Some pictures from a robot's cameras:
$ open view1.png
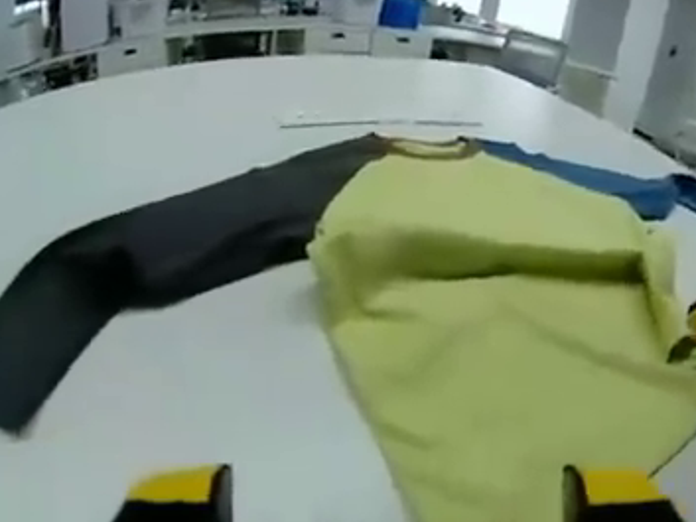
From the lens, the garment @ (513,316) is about 23.4 centimetres away.
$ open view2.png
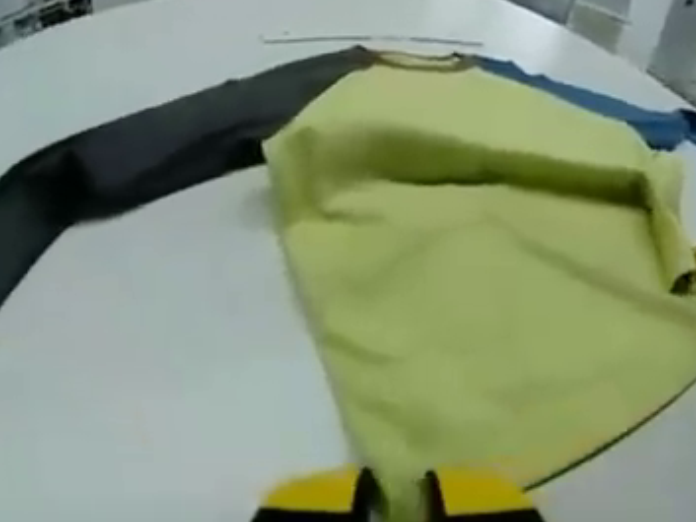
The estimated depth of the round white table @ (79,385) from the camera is 13.6 centimetres.
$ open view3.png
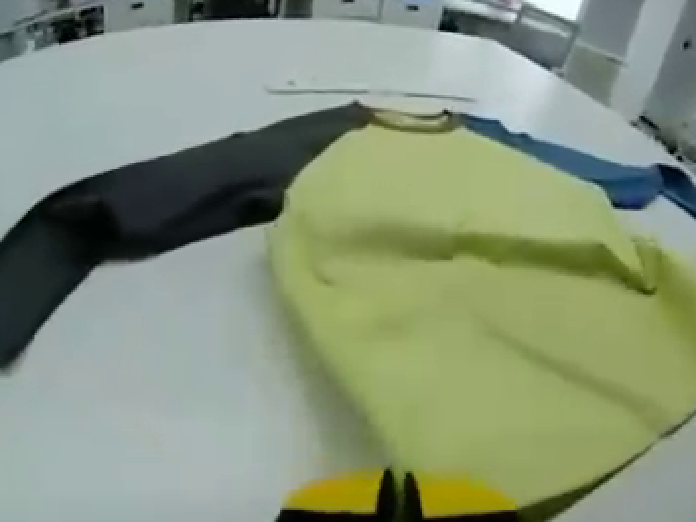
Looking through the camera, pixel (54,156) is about 34.6 centimetres away.
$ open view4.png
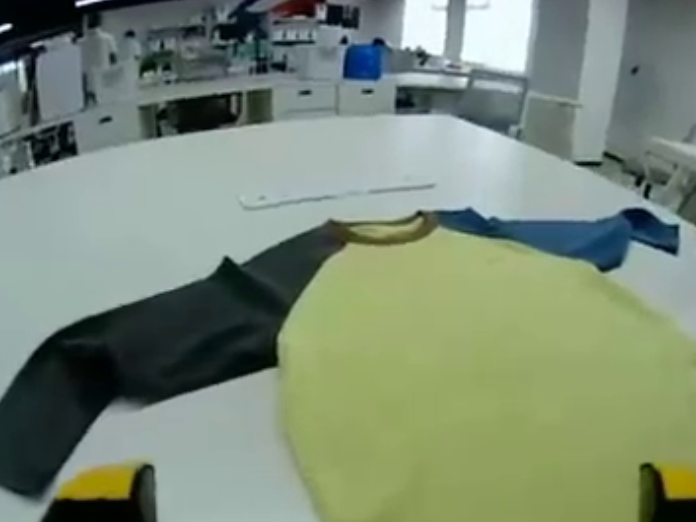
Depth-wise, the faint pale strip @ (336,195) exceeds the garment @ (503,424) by 35.0 centimetres.
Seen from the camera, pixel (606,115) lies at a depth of 391.5 centimetres.
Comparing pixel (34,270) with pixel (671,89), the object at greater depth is pixel (671,89).
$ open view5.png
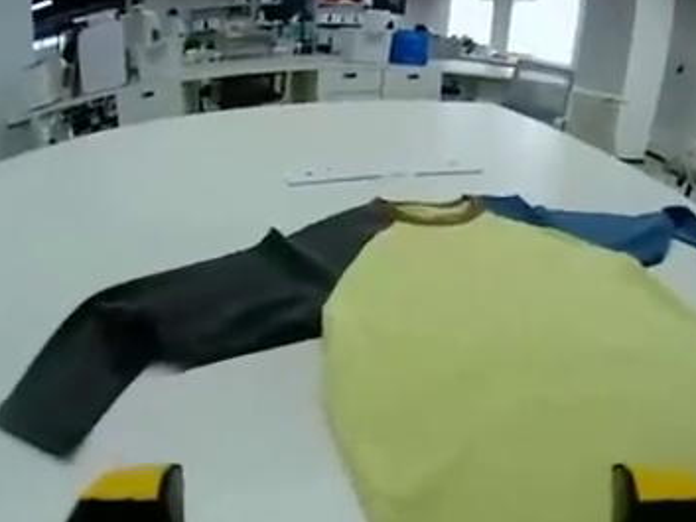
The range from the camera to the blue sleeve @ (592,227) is 45.8 centimetres.
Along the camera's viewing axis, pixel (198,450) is 21.1 centimetres out.
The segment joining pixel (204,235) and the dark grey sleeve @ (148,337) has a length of 17.0 centimetres.
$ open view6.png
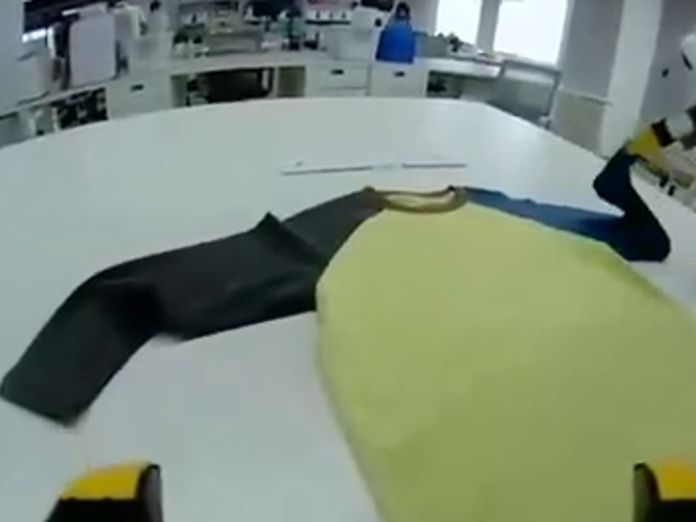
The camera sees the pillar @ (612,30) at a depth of 323.7 centimetres.
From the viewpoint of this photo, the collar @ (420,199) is 49.7 centimetres away.
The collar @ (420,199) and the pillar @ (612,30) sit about 448.2 centimetres from each other.
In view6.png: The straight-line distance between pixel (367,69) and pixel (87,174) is 212.6 centimetres.
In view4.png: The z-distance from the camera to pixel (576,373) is 27.3 centimetres.
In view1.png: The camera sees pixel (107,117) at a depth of 55.9 centimetres.
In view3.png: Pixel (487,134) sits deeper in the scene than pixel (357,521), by 38.0 centimetres.
